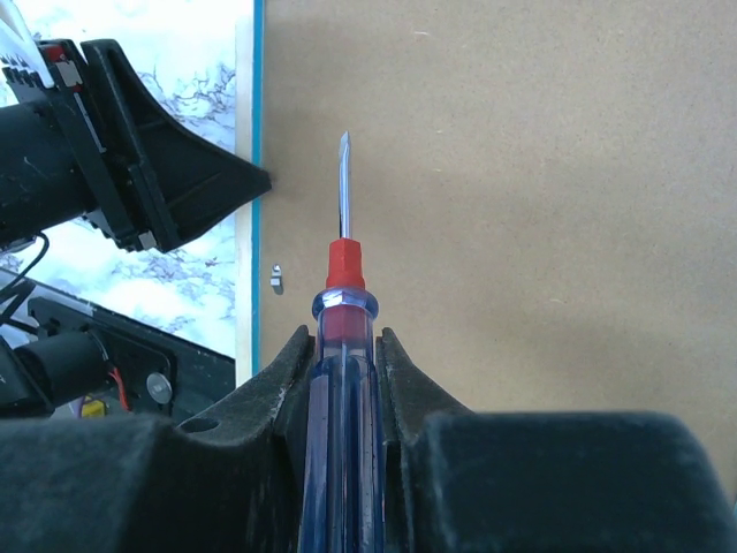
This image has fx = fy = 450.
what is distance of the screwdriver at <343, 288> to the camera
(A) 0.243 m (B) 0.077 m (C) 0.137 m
(C)
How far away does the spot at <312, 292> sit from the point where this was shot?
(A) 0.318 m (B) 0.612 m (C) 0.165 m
(A)
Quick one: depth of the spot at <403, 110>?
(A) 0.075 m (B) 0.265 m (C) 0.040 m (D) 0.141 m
(B)
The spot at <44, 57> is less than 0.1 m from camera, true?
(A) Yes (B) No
(B)
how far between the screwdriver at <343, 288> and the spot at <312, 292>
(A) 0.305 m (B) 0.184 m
(B)
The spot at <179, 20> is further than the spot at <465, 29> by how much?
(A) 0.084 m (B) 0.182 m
(A)
